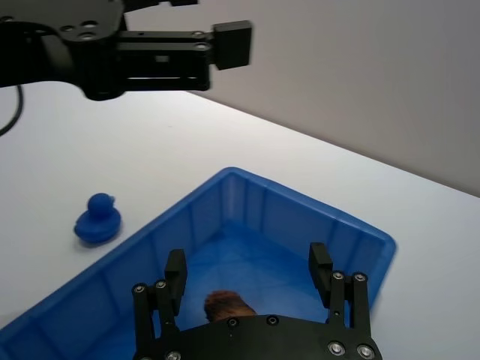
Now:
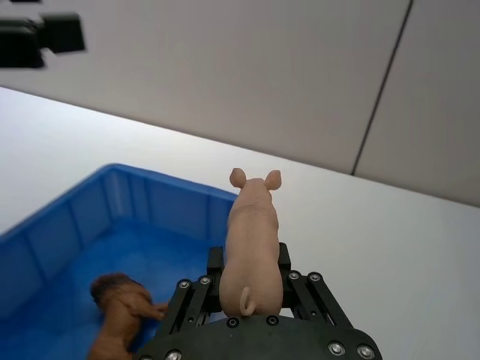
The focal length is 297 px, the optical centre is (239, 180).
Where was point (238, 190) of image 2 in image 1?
[357, 207]
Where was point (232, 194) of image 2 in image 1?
[364, 224]
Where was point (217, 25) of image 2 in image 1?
[356, 12]
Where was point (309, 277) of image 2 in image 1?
on the gripper
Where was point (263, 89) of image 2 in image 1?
[402, 91]
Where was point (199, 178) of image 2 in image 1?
[312, 186]
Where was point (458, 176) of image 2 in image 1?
out of view
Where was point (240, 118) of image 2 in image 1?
[365, 122]
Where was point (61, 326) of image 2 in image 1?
hidden
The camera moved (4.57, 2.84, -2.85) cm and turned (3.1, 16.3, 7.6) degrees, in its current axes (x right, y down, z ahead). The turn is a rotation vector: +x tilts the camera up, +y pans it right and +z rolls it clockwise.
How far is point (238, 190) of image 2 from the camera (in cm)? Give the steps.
Same point in image 1: (357, 207)
Lens distortion: small
Corrected for the turn = (357, 207) rotated by (-3.1, -16.3, -7.6) degrees = (271, 211)
Shift in x = 271 - 238 = 33 px
Pixels from centre = 271 - 239 = 32 px
Depth = (focal length * move right - pixels from centre * move ahead) / shift = (297 * 4.57 - 32 * (-2.85)) / 33 = (1357.29 - (-91.2)) / 33 = 1448.49 / 33 = 43.9 cm
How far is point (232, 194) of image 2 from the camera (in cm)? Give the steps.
Same point in image 1: (364, 224)
Lens distortion: small
Corrected for the turn = (364, 224) rotated by (-3.1, -16.3, -7.6) degrees = (279, 226)
Shift in x = 279 - 232 = 47 px
Pixels from centre = 279 - 239 = 40 px
Depth = (focal length * move right - pixels from centre * move ahead) / shift = (297 * 4.57 - 40 * (-2.85)) / 47 = (1357.29 - (-114)) / 47 = 1471.29 / 47 = 31.3 cm
